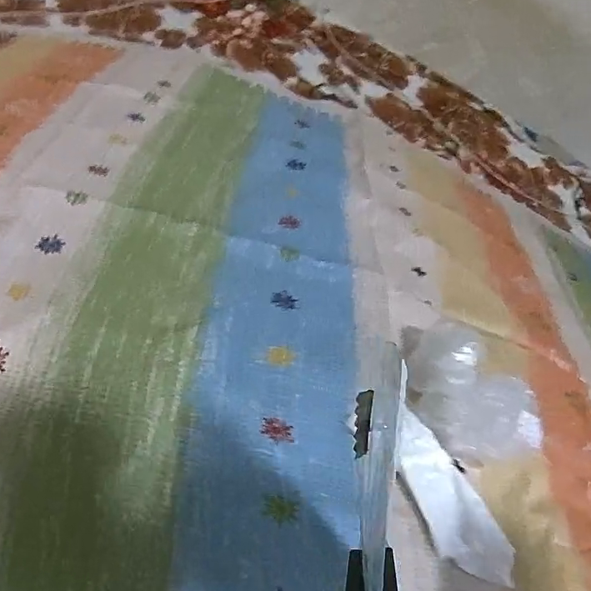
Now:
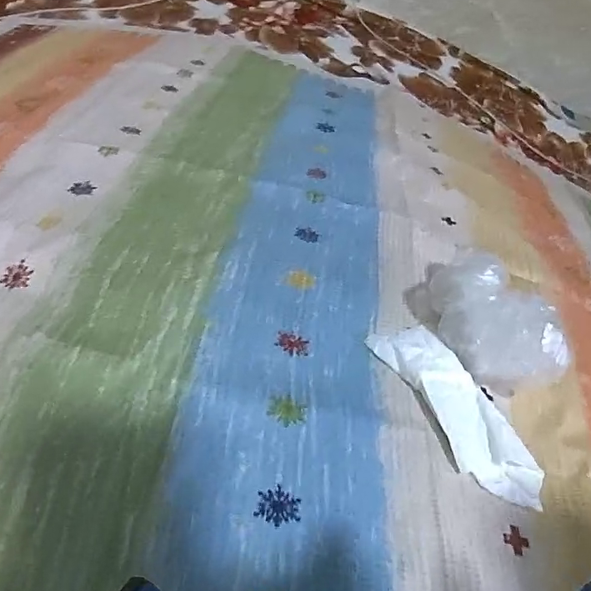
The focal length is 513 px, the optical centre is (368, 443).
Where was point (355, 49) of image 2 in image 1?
[322, 67]
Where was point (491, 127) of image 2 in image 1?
[455, 152]
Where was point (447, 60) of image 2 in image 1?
[414, 80]
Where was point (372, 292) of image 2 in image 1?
[350, 367]
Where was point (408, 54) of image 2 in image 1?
[375, 73]
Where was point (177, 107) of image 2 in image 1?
[145, 141]
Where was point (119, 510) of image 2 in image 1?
out of view
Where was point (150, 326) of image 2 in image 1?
[138, 421]
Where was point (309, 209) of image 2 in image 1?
[284, 269]
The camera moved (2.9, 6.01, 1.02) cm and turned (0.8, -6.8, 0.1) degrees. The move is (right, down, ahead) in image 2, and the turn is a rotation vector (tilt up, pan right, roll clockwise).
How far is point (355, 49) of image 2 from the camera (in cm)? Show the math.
Match in image 1: (322, 67)
Lens distortion: too large to triangulate
Depth ≈ 72.2 cm
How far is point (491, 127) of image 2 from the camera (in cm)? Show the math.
Match in image 1: (455, 152)
Lens distortion: too large to triangulate
Depth ≈ 77.9 cm
